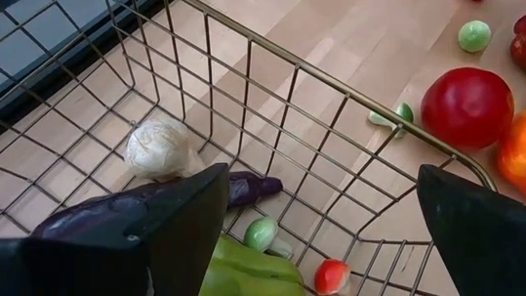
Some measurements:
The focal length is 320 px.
Suppose the green pepper at (250, 274) leans over sideways onto the small green ball at (474, 36). Which side of the green pepper at (250, 274) should be propped, right or left, camera's view? Right
Slicing the image top to bottom at a point between the whitish garlic-like bulb at (159, 148) and the long purple eggplant at (246, 185), would the long purple eggplant at (246, 185) be in the right or left half? Right
Which side of the gripper, from the camera's view, would a correct description put the whitish garlic-like bulb at (159, 148) on, right or left? Left
If this photo were flipped vertically, would the long purple eggplant at (246, 185) appear on the left or right side of the gripper? Left
A time-of-flight sensor at the camera times light round trips. Which gives the longer round trip: the green pepper at (250, 274) or the small green ball at (474, 36)? The small green ball
Suppose someone mistakenly exchanged the positions of the small green ball at (474, 36) and the green pepper at (250, 274). Would the green pepper at (250, 274) end up on the left or right of the small green ball at (474, 36) from this camera's view? Right
